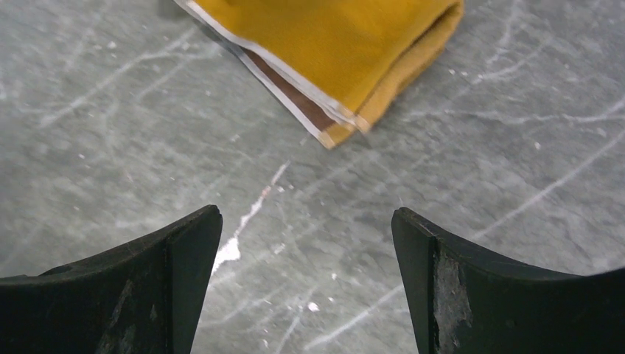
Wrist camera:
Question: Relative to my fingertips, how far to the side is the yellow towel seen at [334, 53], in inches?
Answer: Estimate: 0.7 inches right.

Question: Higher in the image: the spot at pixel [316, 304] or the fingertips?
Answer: The fingertips are higher in the image.

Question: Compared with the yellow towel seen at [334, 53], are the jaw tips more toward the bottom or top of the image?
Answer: The jaw tips are nearer the bottom of the image than the yellow towel seen at [334, 53].

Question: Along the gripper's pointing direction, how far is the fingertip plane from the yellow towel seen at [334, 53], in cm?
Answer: Something like 14.9 centimetres.

